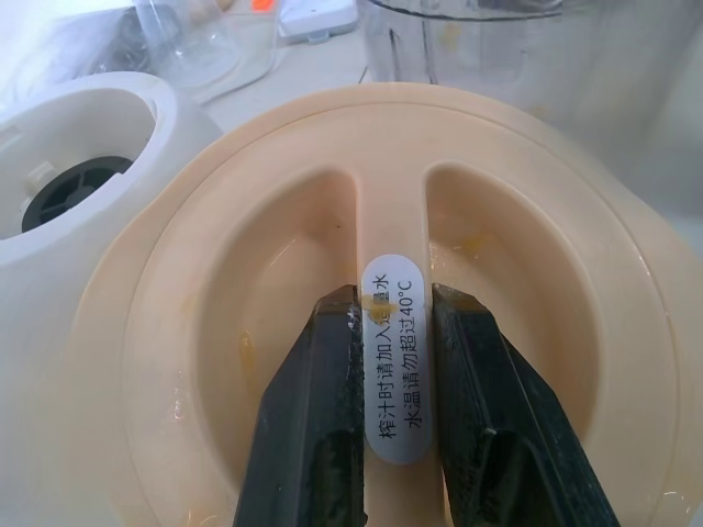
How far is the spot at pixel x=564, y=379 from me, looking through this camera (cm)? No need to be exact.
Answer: 10 cm
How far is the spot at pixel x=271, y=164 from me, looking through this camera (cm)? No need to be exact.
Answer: 11 cm
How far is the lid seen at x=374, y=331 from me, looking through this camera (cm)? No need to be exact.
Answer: 8 cm
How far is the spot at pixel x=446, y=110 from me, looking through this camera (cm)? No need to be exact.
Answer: 12 cm
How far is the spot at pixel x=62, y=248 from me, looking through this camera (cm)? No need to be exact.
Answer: 13 cm
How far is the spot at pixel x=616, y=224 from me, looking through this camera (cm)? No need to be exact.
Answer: 11 cm
